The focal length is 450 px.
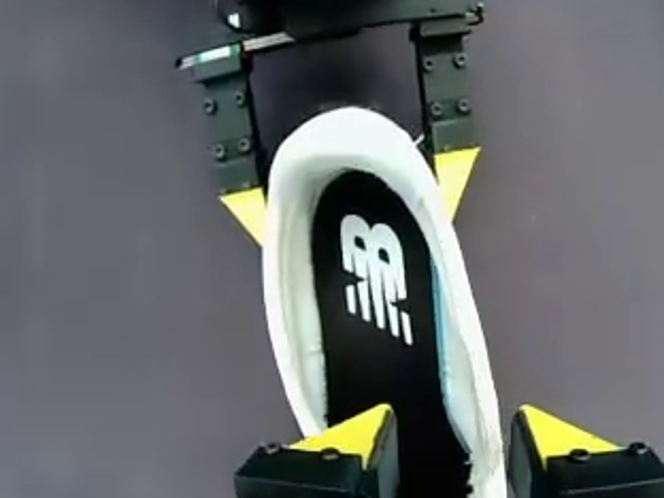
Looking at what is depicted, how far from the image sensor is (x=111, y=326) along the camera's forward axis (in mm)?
262

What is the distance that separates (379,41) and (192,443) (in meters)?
0.27

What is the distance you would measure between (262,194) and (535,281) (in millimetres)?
156

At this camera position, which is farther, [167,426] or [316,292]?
[167,426]

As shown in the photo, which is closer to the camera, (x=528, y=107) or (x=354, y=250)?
(x=354, y=250)

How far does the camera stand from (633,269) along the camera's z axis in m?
0.23

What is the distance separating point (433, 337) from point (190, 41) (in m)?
0.23

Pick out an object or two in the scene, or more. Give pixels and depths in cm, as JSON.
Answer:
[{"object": "black insole", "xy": [379, 307], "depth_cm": 20.2}]

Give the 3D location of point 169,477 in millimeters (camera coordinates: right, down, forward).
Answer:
(-118, 147, 259)

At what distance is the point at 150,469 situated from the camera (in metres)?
0.26

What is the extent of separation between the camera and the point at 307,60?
249 millimetres

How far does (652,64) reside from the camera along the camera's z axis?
0.737ft

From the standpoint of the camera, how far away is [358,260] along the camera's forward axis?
0.20 m

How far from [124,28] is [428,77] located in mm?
226

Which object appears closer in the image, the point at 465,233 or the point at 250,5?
the point at 250,5

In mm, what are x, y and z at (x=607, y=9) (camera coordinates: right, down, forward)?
(174, -166, 228)

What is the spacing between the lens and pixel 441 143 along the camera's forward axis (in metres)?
0.18

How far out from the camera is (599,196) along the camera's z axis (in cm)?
23.0
